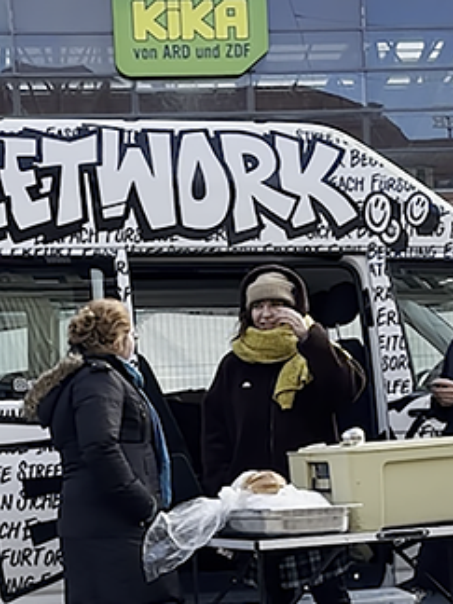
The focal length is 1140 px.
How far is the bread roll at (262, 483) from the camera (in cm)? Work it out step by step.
Edge pixels: (243, 483), (287, 483)
Actual size ≈ 16.3 cm
Apparent size = 287 - 243 = 44 px
Depth = focal length · actual size / apparent size = 1140 · 16.3 / 44 = 422.3 cm
